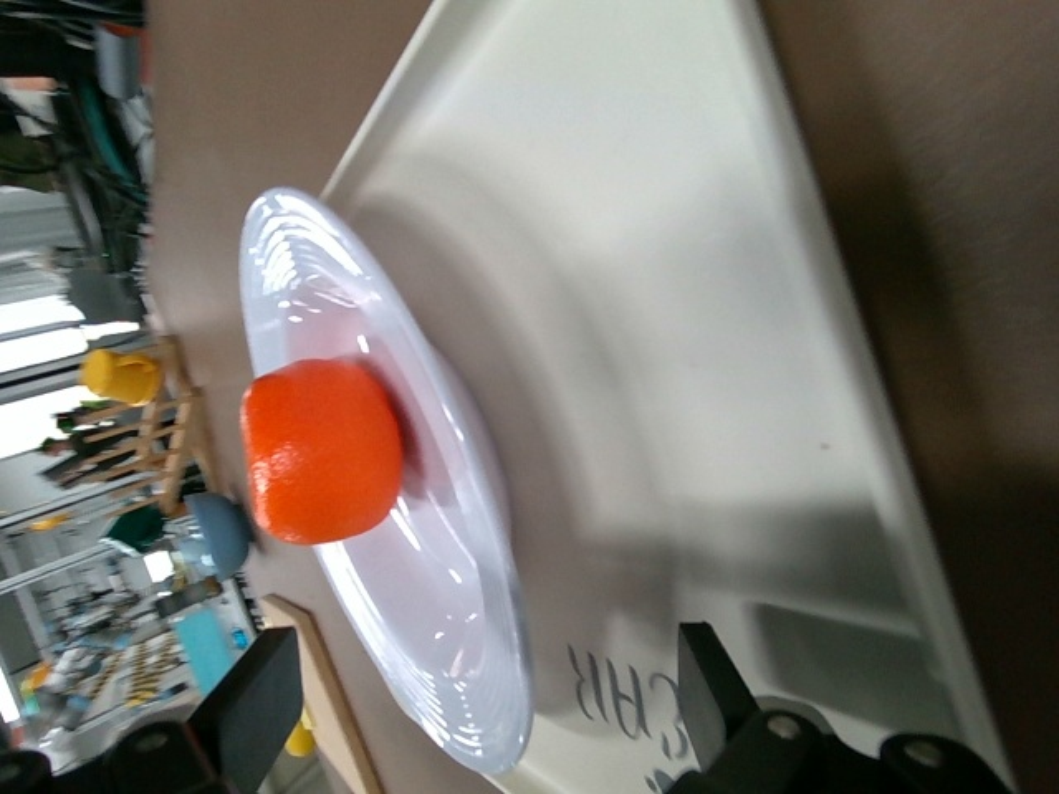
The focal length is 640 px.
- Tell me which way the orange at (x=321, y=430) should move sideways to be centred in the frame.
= right
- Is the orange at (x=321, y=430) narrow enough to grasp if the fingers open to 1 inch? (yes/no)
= No.
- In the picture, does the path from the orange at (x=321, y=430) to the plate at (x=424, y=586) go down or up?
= down
